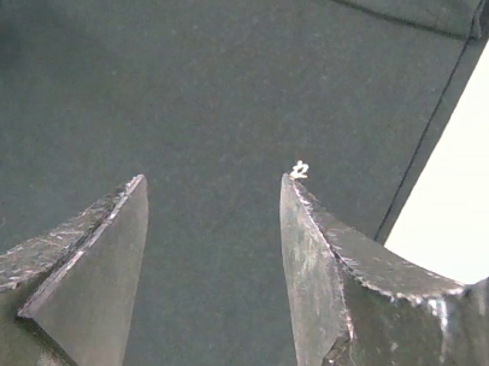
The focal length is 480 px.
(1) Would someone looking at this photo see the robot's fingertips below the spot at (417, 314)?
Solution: No.
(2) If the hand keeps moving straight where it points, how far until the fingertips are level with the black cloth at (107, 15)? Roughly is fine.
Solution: Roughly 25 centimetres.
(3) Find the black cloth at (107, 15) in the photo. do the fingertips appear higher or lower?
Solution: Lower.
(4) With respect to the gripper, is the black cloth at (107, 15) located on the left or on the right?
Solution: Left.
